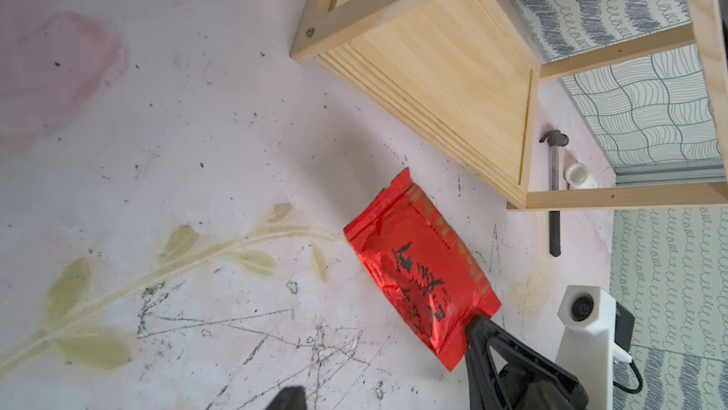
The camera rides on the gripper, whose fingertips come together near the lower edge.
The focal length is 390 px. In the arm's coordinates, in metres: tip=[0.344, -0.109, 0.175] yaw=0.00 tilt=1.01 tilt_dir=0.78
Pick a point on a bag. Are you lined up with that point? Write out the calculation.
Bag: at (422, 271)
Going straight down, the gripper lands at: (186, 332)
Gap right in the picture ≈ 0.095 m
Gap up in the picture ≈ 0.028 m
Picture right, in the arm's axes = (cos(yaw), sin(yaw)) = (cos(0.00), sin(0.00)) = (1.000, 0.000)
Picture up, in the arm's axes = (-sin(yaw), cos(yaw)) = (0.000, 1.000)
Move = gap right × picture right + gap up × picture up = 0.095 × (1.000, 0.000) + 0.028 × (0.000, 1.000) = (0.095, 0.028) m
Goal = tip + move = (0.344, -0.109) + (0.095, 0.028) = (0.439, -0.081) m
Length of the move = √(0.095² + 0.028²) = 0.099 m
Lined up (within 0.02 m)? 0.099 ≥ 0.02, so no
